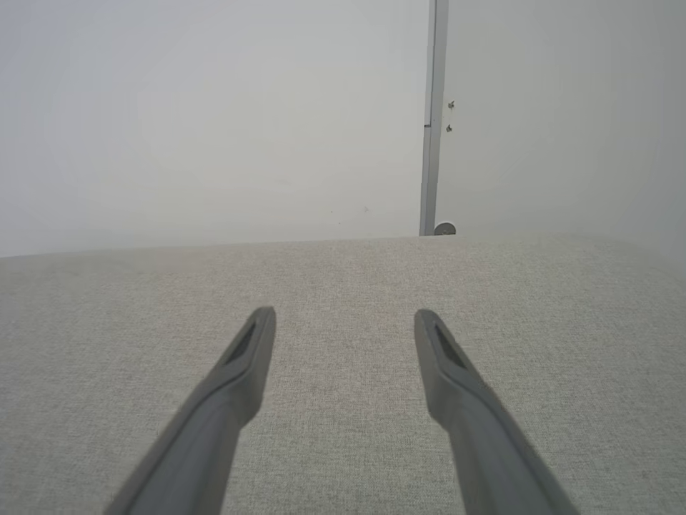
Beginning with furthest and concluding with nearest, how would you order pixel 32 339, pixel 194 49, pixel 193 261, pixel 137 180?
pixel 137 180
pixel 194 49
pixel 193 261
pixel 32 339

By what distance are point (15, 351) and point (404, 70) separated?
58.7cm

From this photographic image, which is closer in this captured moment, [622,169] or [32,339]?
[32,339]

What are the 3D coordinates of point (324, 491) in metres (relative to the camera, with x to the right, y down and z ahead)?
(-0.010, 0.123, 0.185)

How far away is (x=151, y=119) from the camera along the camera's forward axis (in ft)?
1.93

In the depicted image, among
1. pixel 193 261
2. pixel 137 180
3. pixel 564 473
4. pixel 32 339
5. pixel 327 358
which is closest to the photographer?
pixel 564 473

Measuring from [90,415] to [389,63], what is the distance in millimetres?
567

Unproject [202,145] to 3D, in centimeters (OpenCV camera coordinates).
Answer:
(-24.2, -19.3, 60.7)

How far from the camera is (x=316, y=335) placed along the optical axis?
0.921 feet

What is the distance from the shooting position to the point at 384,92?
0.57 m

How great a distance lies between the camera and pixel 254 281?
0.36 meters

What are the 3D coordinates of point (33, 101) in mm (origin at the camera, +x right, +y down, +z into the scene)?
(-519, -262, 568)

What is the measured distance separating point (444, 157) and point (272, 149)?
0.32 m

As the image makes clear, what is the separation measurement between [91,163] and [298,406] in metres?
0.63

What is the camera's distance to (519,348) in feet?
0.86

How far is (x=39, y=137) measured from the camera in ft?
1.96

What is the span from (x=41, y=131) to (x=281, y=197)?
0.43 m

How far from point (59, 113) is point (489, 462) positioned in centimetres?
77.4

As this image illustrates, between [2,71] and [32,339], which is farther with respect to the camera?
[2,71]

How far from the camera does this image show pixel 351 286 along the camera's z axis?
0.34 metres

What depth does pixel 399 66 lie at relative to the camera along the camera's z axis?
0.55m

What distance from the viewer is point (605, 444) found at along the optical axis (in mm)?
198

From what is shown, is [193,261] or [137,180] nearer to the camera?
[193,261]
